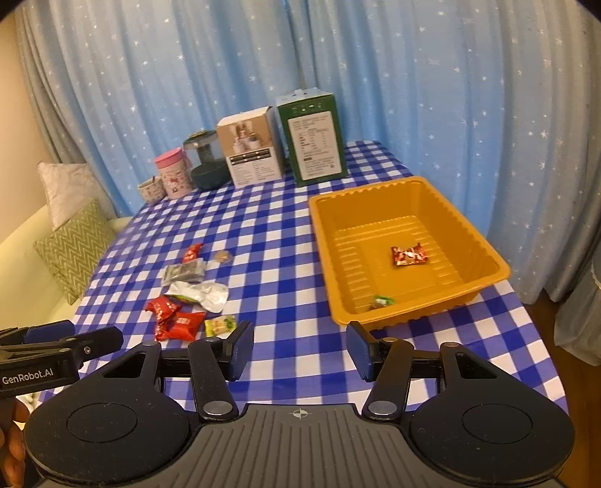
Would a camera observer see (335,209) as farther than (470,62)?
No

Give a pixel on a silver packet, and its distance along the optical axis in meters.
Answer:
(201,293), 0.418 meters

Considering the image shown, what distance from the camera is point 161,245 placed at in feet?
1.949

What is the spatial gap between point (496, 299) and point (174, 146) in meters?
1.211

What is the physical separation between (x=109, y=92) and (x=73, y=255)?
0.794 m

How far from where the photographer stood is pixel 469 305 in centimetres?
31.4

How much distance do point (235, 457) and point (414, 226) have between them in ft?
1.561

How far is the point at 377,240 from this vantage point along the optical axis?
0.452m

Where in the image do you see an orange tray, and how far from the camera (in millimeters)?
(481, 242), 305 millimeters

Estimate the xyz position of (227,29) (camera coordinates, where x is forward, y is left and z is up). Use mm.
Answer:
(708, 251, 799)

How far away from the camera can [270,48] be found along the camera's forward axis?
2.148 feet

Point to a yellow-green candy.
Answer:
(220,325)

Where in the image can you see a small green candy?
[380, 301]

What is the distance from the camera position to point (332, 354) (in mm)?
315

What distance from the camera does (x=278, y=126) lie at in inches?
29.04

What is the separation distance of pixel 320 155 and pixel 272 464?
2.074 ft

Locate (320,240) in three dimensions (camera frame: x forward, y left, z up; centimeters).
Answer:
(37.9, -2.8, 2.6)

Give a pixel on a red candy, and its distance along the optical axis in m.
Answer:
[408, 254], 0.389 m

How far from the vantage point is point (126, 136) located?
1.071 m

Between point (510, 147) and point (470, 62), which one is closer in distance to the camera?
point (470, 62)

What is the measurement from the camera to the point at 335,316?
0.280 m
